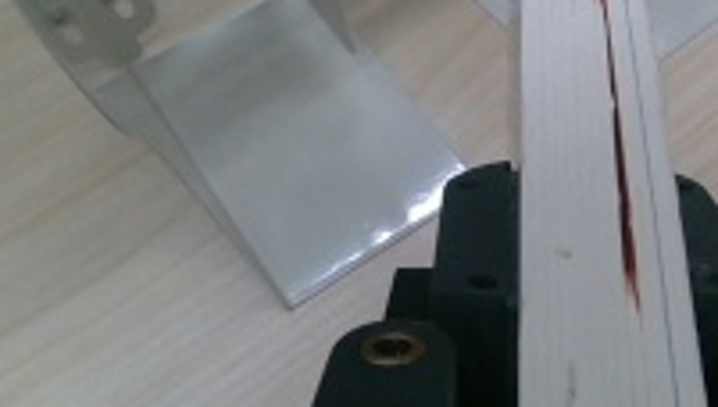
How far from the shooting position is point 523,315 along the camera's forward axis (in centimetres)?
7.4

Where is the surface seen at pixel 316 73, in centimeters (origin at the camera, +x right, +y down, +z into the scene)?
(-1.6, -5.5, 33.5)

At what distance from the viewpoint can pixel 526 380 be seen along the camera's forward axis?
7.0 centimetres

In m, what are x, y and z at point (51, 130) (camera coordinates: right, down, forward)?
(-0.123, -0.030, 0.345)

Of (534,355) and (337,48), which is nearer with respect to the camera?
(534,355)

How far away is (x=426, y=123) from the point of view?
0.314m

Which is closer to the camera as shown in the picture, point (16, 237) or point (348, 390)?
point (348, 390)

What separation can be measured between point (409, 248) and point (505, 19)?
115mm

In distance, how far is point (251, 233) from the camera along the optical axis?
0.997 feet

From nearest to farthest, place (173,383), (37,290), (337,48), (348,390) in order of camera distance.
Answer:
(348,390) < (173,383) < (37,290) < (337,48)

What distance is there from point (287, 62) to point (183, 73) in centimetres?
4.4

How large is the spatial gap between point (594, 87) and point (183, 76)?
278mm

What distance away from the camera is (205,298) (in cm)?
29.6

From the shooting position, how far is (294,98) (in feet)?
1.085

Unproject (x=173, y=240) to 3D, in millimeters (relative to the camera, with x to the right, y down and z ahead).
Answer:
(-67, 14, 309)

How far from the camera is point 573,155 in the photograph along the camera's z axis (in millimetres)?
85

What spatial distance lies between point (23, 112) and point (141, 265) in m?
0.096

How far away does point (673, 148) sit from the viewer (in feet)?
0.947

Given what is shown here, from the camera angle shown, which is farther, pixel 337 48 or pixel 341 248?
pixel 337 48

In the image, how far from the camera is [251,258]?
0.298m

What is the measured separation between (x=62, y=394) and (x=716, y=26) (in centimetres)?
29.0

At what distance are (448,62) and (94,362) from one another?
17.6 cm

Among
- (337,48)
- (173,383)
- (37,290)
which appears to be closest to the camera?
(173,383)
